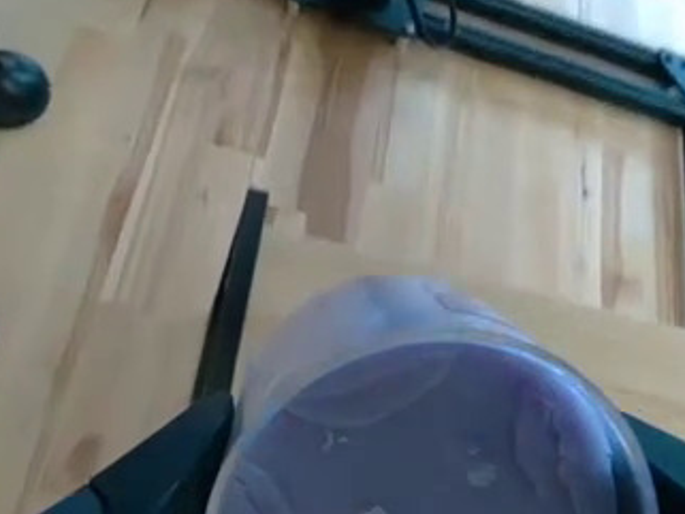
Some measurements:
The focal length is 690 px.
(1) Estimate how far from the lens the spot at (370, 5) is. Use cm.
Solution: Its depth is about 64.5 cm.
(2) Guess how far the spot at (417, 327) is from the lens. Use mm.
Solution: 81 mm, roughly.
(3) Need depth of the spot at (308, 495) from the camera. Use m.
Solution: It's roughly 0.077 m from the lens.
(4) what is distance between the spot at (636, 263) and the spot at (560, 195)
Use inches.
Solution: Around 3.7 in, point to point.
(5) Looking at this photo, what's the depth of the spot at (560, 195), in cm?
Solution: Roughly 63.6 cm from the viewpoint.
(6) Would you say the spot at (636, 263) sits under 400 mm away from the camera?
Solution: no
